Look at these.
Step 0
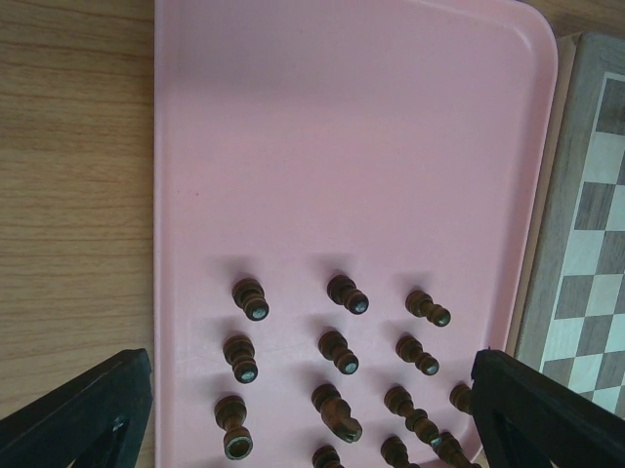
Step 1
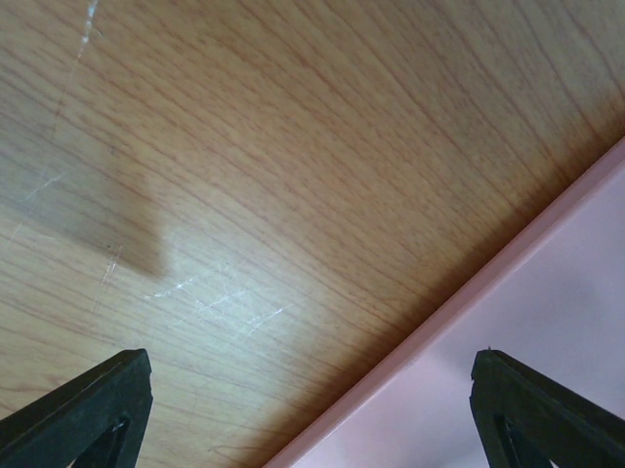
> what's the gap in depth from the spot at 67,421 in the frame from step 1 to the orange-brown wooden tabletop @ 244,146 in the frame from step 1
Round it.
4 cm
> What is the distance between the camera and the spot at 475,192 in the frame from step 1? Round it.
13 cm
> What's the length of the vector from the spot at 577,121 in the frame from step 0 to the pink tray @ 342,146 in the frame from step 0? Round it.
14 cm
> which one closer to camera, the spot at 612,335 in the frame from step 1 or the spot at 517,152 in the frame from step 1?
The spot at 517,152 in the frame from step 1
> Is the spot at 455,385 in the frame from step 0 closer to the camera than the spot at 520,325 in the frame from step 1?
Nope
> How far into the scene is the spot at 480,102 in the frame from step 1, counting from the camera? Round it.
11 cm
